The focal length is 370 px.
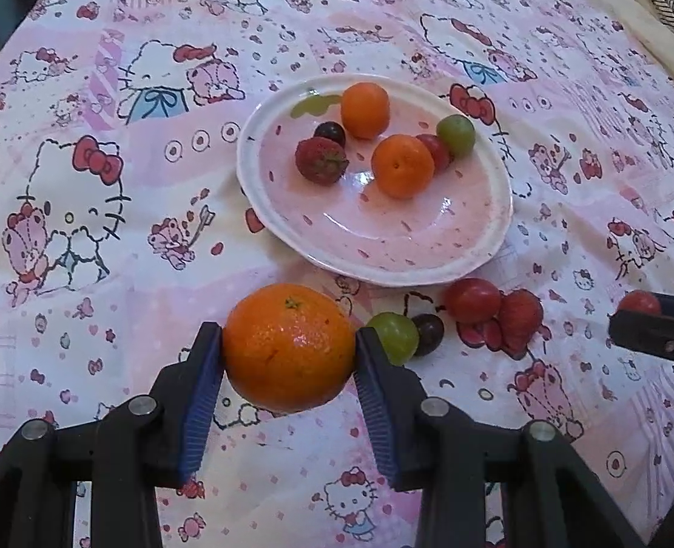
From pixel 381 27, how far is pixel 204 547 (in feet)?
1.55

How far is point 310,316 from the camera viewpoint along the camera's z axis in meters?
0.11

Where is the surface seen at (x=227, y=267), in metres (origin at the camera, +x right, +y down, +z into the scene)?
(-0.063, -0.003, 0.208)

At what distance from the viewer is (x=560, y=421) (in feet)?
0.63

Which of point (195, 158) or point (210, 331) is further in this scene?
point (195, 158)

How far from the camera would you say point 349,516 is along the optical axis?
14.6cm

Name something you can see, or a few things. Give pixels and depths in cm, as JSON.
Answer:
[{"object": "green grape", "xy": [455, 134], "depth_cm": 26.2}, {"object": "pink cartoon-cat cloth", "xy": [102, 214], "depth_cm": 21.4}, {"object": "pink plate", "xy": [406, 246], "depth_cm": 24.4}, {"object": "dark grape", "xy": [330, 132], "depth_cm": 26.3}, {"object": "strawberry", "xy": [320, 160], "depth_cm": 24.3}, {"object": "orange tangerine", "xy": [287, 346], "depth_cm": 10.2}]

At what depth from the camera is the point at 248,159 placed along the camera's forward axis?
9.08 inches

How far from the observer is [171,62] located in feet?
0.93

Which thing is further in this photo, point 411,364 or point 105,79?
point 105,79

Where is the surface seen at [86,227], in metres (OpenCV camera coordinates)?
(-0.167, -0.029, 0.209)

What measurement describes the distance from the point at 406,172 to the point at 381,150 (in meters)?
0.02

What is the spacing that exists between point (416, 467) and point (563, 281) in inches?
9.17

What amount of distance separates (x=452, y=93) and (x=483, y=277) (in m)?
0.18

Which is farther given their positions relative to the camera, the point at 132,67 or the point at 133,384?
the point at 132,67

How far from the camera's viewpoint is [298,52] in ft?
1.01

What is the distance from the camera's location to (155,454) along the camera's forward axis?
0.06m

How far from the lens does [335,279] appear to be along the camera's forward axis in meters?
0.22
